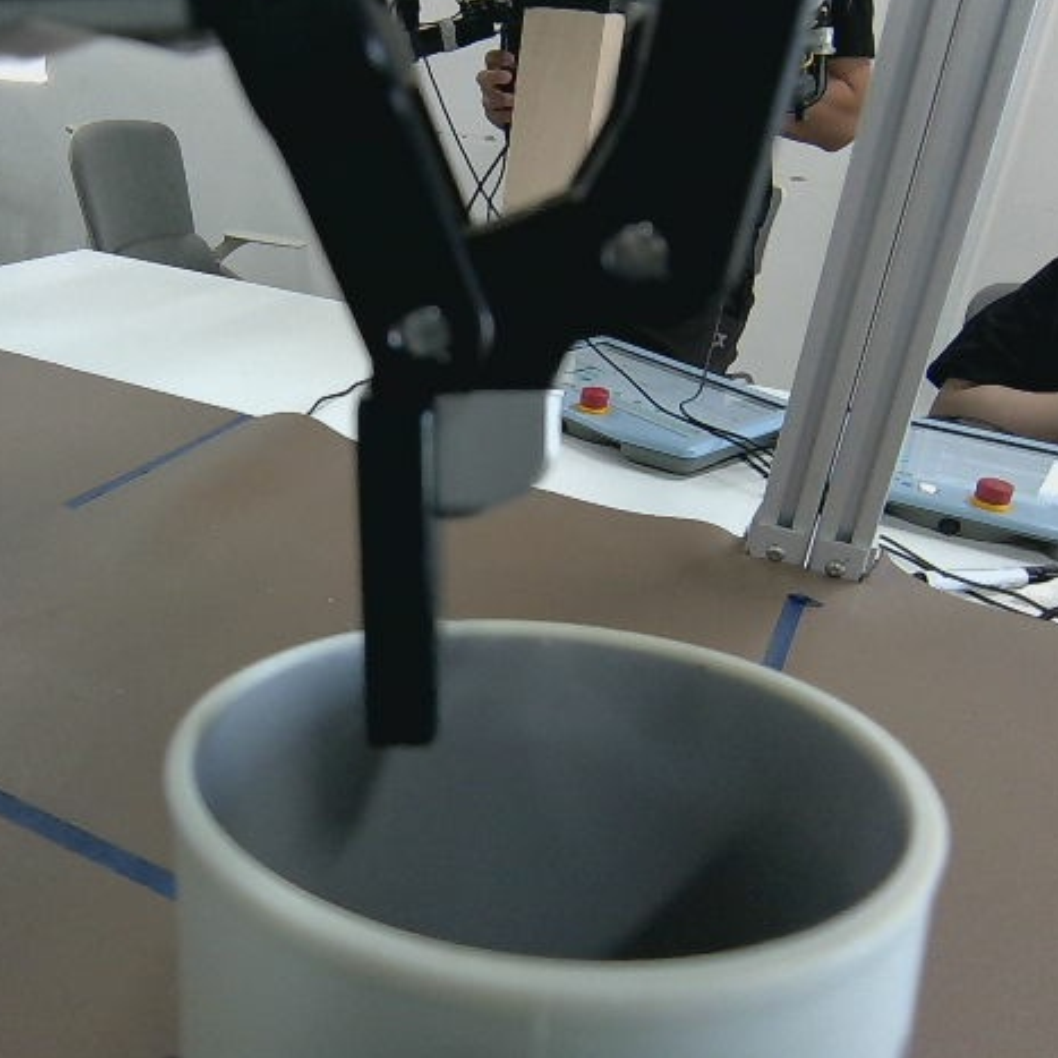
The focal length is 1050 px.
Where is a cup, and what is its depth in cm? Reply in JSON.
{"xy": [651, 857], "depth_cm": 15.0}
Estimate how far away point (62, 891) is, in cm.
36.1
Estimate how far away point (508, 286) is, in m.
0.120
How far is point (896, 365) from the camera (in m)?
0.536
